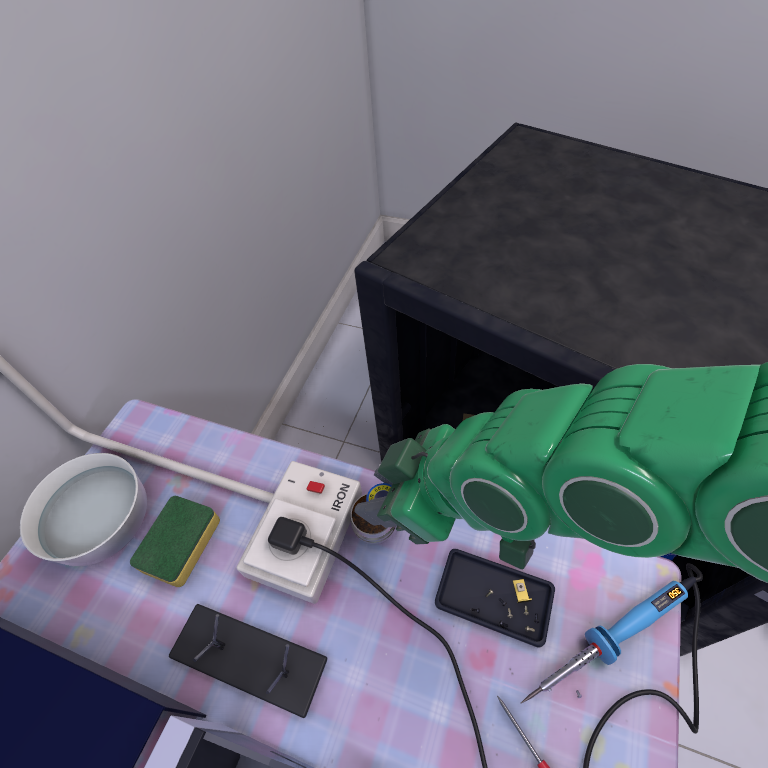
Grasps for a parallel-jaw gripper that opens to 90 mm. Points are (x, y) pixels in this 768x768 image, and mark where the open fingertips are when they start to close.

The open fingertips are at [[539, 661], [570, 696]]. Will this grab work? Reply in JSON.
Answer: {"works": true}

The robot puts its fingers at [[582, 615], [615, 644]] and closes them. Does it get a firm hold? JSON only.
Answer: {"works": false, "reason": "slips"}

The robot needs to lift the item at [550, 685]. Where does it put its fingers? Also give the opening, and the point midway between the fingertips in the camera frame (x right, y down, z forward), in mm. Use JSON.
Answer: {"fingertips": [[548, 659], [574, 690]], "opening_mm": 35, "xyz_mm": [185, 304, 523]}

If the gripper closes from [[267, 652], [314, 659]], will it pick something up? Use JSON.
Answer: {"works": true}

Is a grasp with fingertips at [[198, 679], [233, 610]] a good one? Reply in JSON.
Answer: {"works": true}

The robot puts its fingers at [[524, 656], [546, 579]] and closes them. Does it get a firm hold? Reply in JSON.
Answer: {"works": false, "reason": "off_balance"}

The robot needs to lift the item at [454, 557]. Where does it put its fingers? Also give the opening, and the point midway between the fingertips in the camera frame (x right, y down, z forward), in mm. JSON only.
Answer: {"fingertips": [[484, 637], [502, 559]], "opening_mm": 90, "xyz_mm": [127, 245, 577]}

